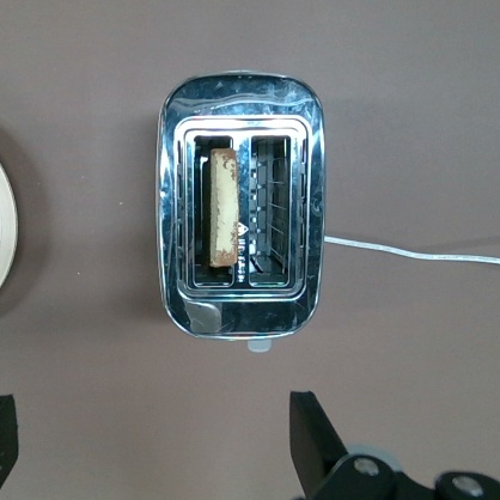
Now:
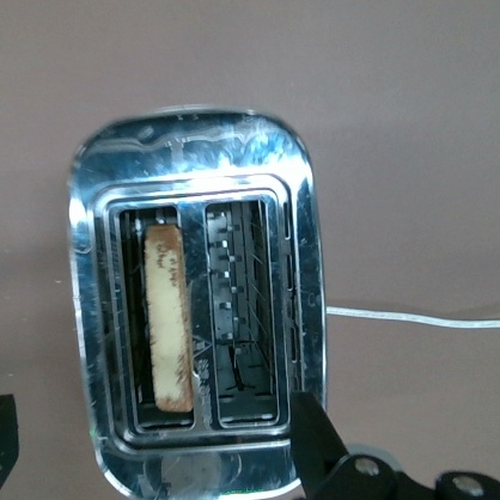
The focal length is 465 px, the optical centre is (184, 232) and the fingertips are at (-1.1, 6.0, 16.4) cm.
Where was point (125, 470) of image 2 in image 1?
[182, 310]
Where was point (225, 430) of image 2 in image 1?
[252, 288]
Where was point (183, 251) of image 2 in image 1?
[237, 163]
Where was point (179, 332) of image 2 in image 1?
[235, 207]
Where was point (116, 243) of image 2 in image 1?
[191, 158]
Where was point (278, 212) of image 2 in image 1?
[298, 145]
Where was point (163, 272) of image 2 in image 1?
[226, 171]
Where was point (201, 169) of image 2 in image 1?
[251, 112]
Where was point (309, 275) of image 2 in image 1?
[316, 187]
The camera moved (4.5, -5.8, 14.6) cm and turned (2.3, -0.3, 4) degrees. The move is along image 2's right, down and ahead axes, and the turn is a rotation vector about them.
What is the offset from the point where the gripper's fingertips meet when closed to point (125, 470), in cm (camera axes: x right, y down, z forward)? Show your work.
Same point in image 1: (182, 310)
Lens distortion: small
Without the rotation = (182, 310) rotated by (-2.3, 0.3, -4) degrees = (191, 329)
Disparity in y = 329 - 470 = -141 px
Pixels from centre = 329 - 232 = 97 px
Depth = (focal length * move down - pixels from centre * move ahead) / disparity = (465 * (-5.8) - 97 * 14.6) / (-141) = (-2697 - 1416.2) / (-141) = -4113.2 / (-141) = 29.2 cm
Right of the camera ≈ -3.8 cm
Down from the camera ≈ 15.1 cm
From the fingertips = (right, down, depth) - fingertips = (-3.8, 15.1, 29.2) - (-1.1, 6.0, 16.4) = (-2.7, 9.1, 12.8) cm
Would closing now pinch that exact spot? no
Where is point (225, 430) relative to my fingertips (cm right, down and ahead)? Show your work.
Same point in image 1: (252, 288)
Lens distortion: small
Without the rotation = (252, 288) rotated by (-2.3, 0.3, -4) degrees = (259, 302)
Disparity in y = 302 - 430 = -128 px
Pixels from centre = 302 - 232 = 70 px
Depth = (focal length * move down - pixels from centre * move ahead) / disparity = (465 * (-5.8) - 70 * 14.6) / (-128) = (-2697 - 1022) / (-128) = -3719 / (-128) = 29.1 cm
Right of the camera = (x - centre x) * depth / focal length = (225 - 184) * 29.1 / 465 = 2.6 cm
Down from the camera = (y - centre y) * depth / focal length = (430 - 232) * 29.1 / 465 = 12.4 cm
From the fingertips = (right, down, depth) - fingertips = (2.6, 12.4, 29.1) - (-1.1, 6.0, 16.4) = (3.7, 6.4, 12.7) cm
Would closing now pinch that exact spot? no
